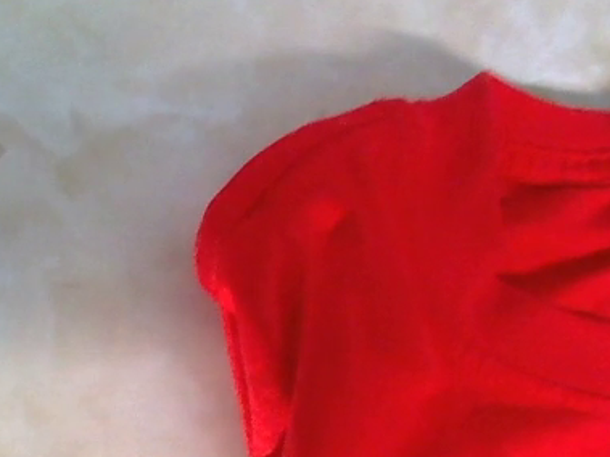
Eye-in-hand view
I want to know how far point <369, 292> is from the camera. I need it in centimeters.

16.7 cm

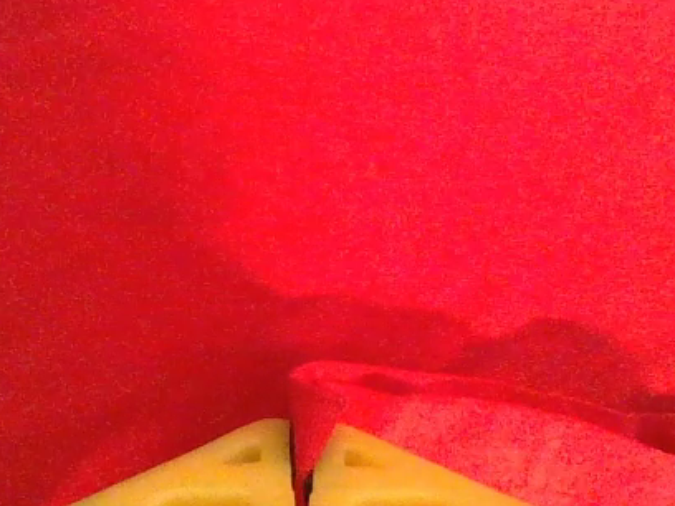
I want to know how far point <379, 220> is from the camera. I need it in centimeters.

12.0 cm

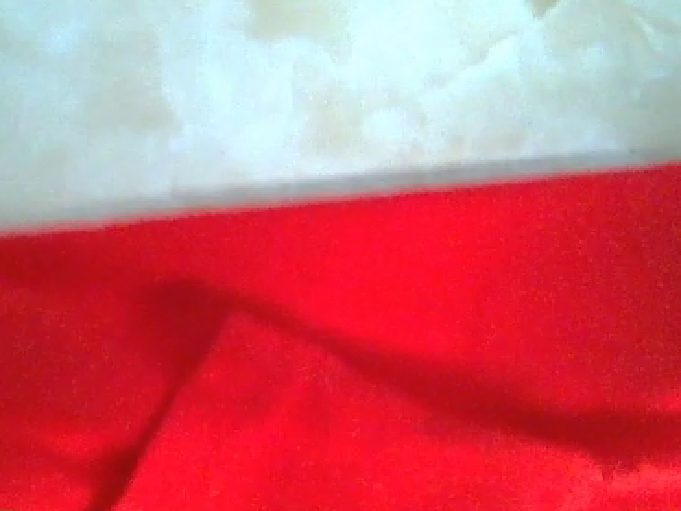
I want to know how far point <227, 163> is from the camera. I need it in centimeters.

17.0 cm

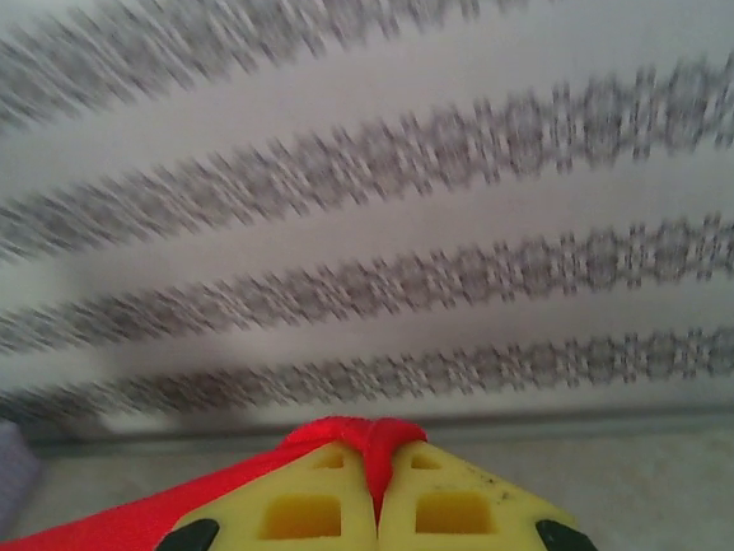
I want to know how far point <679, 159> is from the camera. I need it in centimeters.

39.6 cm

